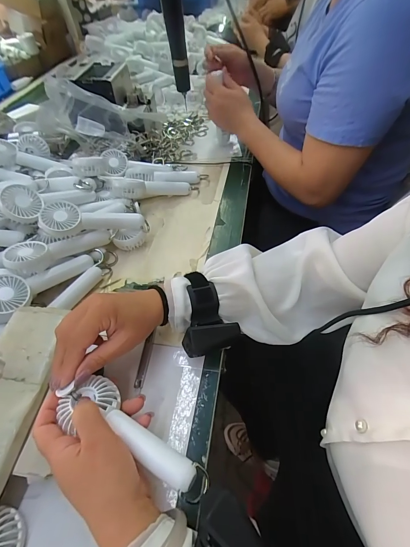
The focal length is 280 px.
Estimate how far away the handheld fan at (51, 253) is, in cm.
42.7
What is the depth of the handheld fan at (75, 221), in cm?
44.2
